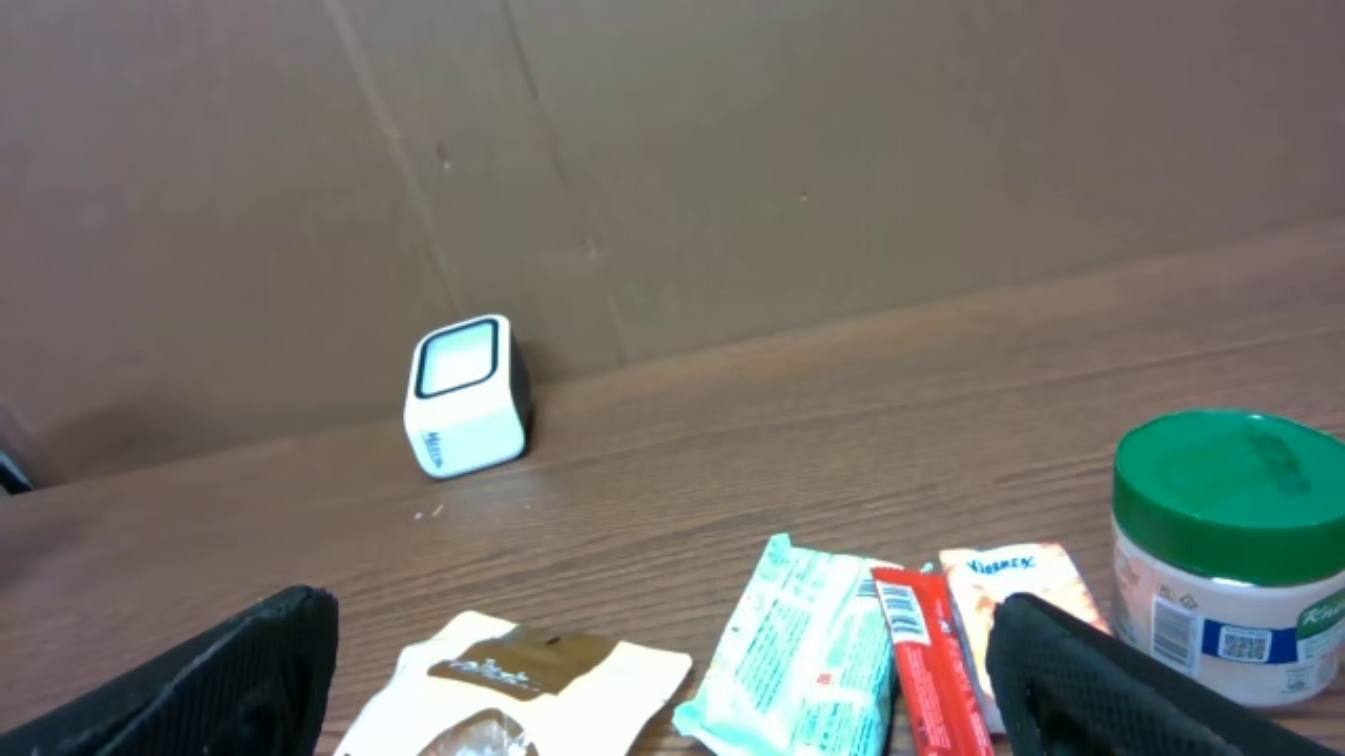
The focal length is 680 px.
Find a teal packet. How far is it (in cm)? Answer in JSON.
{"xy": [795, 685], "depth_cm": 26.6}
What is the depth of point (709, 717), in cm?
26.0
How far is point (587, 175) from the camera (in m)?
0.586
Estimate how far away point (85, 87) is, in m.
0.610
